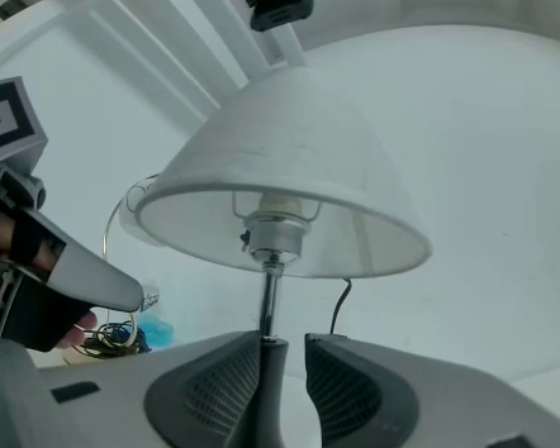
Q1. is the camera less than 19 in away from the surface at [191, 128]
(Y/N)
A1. N.

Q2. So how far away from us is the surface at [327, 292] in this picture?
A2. Approximately 401 mm.

